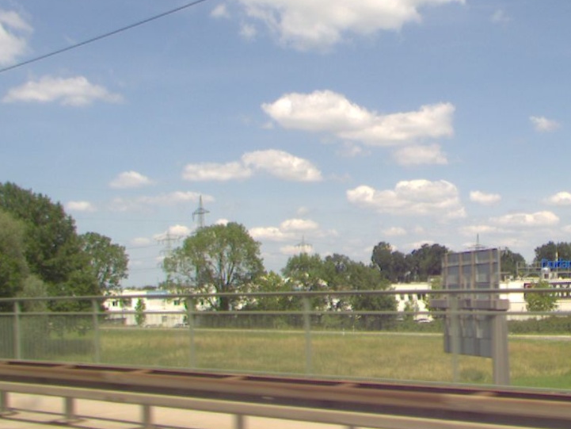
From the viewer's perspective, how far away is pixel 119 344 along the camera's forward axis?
14065 mm

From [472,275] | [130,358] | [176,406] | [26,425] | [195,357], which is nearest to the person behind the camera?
[176,406]

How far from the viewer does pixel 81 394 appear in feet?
27.6

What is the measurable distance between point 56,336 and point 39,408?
4.88m

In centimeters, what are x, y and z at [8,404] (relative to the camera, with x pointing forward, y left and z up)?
(1011, 335, -227)

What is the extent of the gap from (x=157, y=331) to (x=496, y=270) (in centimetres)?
1999

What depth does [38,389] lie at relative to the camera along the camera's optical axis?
8919 millimetres

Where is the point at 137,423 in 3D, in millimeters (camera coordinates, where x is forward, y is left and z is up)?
(8981, 1630, -2258)

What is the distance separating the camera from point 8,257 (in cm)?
7645

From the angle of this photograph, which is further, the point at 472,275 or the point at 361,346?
the point at 472,275

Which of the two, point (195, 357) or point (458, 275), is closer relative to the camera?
point (195, 357)

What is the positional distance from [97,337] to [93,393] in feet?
20.6

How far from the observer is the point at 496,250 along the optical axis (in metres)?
30.3

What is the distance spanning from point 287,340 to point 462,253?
74.4 feet

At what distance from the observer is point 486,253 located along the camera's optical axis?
31.0 meters

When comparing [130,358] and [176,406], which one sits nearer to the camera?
[176,406]

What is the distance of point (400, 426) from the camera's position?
572cm

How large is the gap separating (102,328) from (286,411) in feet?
27.6

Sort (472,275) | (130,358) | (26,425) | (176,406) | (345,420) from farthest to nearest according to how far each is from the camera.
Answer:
(472,275) → (130,358) → (26,425) → (176,406) → (345,420)

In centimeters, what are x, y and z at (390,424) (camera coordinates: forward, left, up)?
(580, -80, -154)

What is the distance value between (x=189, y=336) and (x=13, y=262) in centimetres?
6871

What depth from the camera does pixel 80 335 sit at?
14.8 meters

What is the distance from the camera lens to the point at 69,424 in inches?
352
